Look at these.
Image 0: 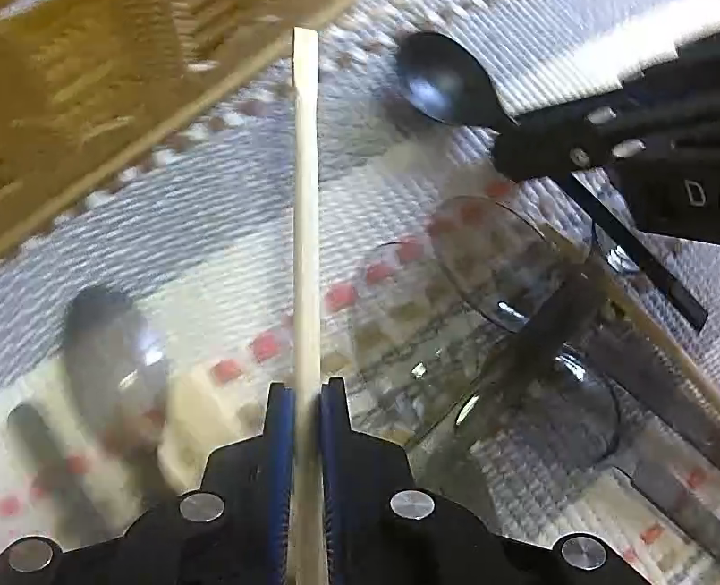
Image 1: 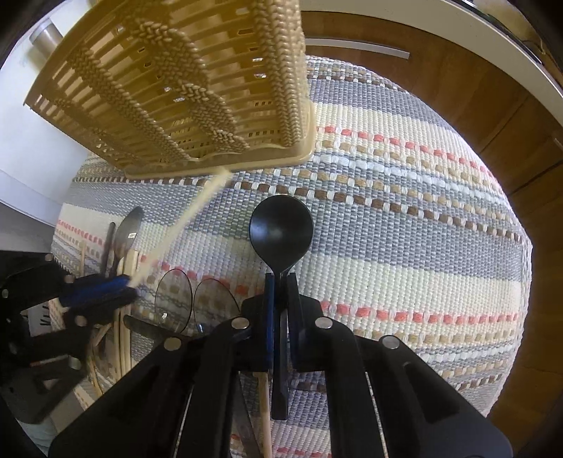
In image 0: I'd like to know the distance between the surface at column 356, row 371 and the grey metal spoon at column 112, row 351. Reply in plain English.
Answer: They're about 66 mm apart.
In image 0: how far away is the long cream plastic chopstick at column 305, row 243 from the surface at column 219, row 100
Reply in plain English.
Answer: That's roughly 61 mm.
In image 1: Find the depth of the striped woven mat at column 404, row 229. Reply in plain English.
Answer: Approximately 126 mm.
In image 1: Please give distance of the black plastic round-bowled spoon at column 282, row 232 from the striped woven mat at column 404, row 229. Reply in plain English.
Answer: approx 81 mm
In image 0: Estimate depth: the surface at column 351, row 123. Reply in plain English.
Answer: The camera is 166 mm from the surface at column 351, row 123.
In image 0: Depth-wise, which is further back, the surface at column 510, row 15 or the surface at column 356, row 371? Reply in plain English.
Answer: The surface at column 510, row 15 is further.
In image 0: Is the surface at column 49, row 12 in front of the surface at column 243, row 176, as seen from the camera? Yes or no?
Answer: Yes
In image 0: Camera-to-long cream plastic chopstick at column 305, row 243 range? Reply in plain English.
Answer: That's 138 mm.
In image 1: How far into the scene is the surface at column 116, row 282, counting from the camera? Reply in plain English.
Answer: 111 mm from the camera.
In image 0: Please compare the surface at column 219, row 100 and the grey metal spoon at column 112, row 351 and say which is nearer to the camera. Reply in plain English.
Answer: Looks like the grey metal spoon at column 112, row 351.
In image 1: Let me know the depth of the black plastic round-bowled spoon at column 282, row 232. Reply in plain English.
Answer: Around 124 mm.
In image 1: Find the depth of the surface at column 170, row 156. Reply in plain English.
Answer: Somewhere near 135 mm.
